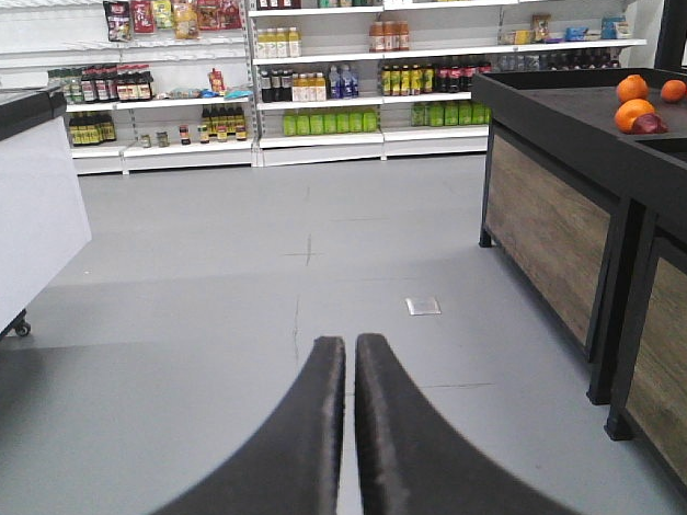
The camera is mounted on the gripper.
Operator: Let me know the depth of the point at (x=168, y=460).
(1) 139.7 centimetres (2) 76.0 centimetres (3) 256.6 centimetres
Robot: (1)
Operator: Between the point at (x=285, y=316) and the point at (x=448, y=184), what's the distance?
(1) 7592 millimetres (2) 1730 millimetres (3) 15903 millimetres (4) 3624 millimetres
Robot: (2)
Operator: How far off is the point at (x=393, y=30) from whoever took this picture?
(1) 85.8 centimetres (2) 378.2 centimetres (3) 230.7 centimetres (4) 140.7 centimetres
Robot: (2)
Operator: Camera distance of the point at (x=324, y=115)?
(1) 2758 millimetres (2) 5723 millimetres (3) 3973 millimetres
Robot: (3)
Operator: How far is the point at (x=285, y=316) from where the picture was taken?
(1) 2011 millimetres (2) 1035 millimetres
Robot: (1)
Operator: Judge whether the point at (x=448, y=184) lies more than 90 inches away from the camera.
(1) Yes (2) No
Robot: (1)
